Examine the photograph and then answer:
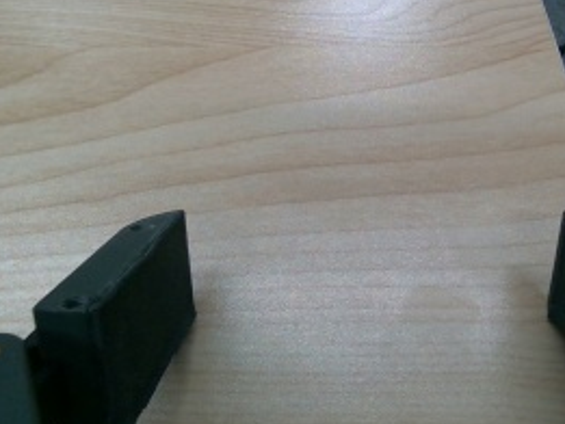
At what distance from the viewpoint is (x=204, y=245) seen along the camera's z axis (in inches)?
4.46

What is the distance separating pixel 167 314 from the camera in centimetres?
8.2

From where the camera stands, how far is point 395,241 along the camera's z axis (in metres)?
0.11

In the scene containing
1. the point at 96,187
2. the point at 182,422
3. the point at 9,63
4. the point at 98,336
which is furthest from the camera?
the point at 9,63

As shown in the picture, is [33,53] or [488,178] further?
[33,53]

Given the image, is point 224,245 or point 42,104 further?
point 42,104

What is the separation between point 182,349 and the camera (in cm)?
10.2

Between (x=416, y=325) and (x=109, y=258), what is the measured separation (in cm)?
6.3

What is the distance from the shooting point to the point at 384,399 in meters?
0.09

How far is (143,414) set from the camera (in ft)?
0.32

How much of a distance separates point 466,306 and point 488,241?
0.68 inches

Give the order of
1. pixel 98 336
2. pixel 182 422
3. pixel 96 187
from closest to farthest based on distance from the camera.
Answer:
pixel 98 336
pixel 182 422
pixel 96 187

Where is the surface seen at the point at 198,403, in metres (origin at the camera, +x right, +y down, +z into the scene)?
(-0.017, 0.038, 0.097)

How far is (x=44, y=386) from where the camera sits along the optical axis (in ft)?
0.21

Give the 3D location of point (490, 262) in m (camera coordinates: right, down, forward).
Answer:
(0.048, 0.012, 0.104)

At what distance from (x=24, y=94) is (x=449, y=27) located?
0.415 feet

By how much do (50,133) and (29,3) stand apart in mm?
57

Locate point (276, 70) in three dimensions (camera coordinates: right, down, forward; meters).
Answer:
(-0.002, -0.041, 0.138)

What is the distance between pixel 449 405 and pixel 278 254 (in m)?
0.05

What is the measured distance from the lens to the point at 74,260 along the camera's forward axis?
0.11 m

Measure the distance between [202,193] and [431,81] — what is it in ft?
0.23

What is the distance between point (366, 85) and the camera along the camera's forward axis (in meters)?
0.13

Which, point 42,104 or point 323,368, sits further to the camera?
point 42,104
